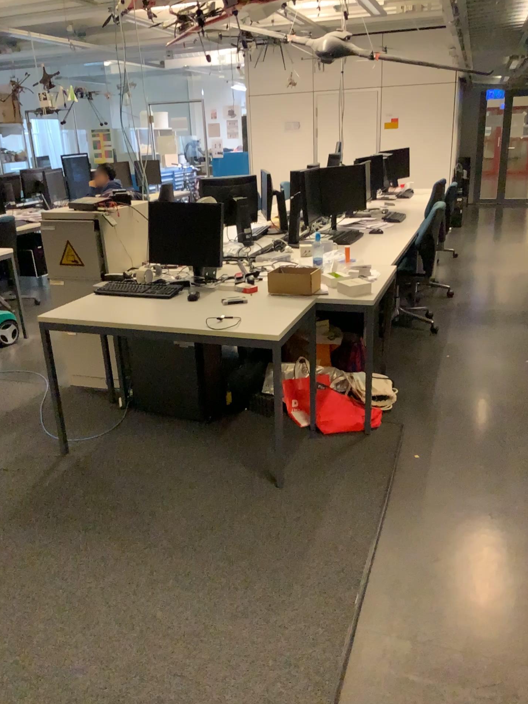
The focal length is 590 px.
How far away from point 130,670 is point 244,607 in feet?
1.33

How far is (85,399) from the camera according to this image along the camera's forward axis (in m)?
3.59

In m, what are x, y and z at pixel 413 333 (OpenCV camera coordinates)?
(1.15, -0.15, 4.54)

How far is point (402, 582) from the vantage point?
2059 millimetres

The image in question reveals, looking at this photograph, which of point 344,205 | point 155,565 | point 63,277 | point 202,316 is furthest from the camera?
point 344,205

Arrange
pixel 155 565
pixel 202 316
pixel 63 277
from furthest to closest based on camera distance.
pixel 63 277 → pixel 202 316 → pixel 155 565

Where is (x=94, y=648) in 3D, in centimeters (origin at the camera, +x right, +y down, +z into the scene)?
(-53, 92, 184)

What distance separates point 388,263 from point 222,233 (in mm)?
1231

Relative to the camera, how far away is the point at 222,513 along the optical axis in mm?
2475

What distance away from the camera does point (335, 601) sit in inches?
78.0

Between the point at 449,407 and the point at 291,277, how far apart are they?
117cm

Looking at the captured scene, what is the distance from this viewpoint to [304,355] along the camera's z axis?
3058mm

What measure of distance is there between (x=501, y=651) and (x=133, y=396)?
7.69 ft

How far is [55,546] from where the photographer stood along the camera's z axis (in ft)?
7.57

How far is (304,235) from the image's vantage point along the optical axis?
4.20 metres

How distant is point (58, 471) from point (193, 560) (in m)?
0.98

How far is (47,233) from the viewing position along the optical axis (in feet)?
11.3

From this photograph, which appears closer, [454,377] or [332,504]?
[332,504]

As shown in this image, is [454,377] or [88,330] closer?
[88,330]

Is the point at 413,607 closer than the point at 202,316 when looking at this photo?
Yes

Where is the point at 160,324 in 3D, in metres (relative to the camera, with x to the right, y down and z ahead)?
(-0.45, -0.12, 2.59)

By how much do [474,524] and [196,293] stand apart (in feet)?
5.42

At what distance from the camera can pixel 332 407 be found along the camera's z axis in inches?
126
